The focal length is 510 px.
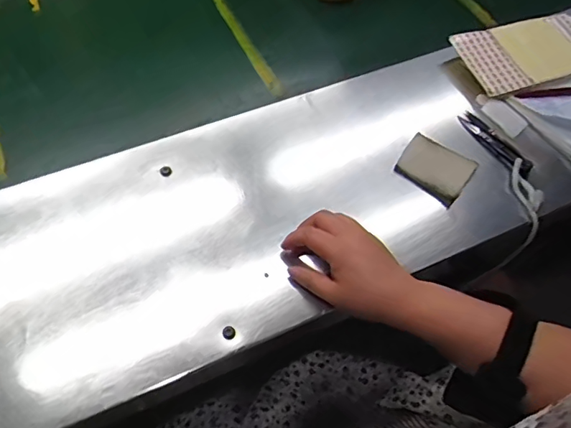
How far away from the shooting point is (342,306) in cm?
45.7

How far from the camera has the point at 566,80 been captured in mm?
633

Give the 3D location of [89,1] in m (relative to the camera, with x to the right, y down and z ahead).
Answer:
(-0.301, -0.327, 0.780)

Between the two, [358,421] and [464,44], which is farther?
[464,44]

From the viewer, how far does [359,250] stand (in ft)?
1.494

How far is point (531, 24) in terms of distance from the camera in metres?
0.654

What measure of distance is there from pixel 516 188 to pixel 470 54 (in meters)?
0.196

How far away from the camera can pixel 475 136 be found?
603mm

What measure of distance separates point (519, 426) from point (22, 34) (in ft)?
2.514

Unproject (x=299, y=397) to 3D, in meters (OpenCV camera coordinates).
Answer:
(0.016, 0.219, 0.610)

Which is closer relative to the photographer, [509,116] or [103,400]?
[103,400]

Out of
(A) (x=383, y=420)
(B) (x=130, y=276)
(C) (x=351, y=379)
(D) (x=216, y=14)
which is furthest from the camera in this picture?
(D) (x=216, y=14)

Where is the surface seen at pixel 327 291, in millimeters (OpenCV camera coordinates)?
(38, 69, 457)

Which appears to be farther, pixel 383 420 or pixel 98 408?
pixel 383 420

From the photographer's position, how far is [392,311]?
0.439 meters

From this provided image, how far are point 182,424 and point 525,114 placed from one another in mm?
548

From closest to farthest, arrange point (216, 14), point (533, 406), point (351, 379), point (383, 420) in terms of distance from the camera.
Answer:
point (533, 406) → point (383, 420) → point (351, 379) → point (216, 14)

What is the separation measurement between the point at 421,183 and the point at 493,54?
0.733 feet

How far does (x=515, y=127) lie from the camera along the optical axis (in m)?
0.614

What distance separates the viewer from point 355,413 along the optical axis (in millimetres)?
577

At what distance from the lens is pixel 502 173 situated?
57.7cm

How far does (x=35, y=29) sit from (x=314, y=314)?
59.5cm

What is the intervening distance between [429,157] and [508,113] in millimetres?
134
